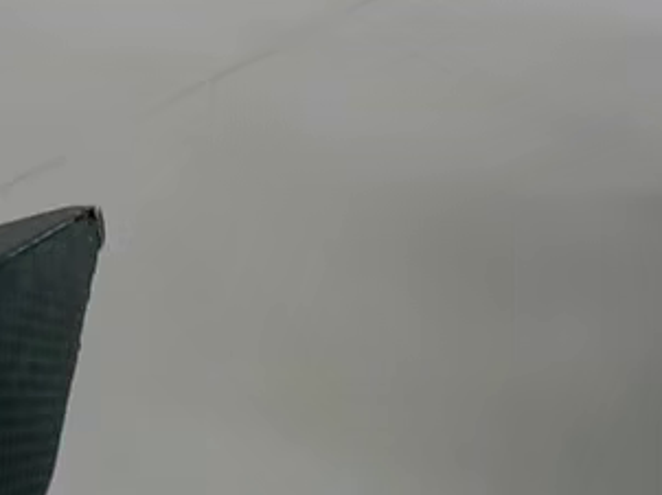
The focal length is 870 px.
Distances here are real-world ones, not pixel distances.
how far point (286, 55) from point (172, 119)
39 mm
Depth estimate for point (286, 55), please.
238 mm
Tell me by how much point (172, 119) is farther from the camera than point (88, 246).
123 mm
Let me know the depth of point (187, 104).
225 mm
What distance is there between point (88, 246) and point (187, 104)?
133 mm
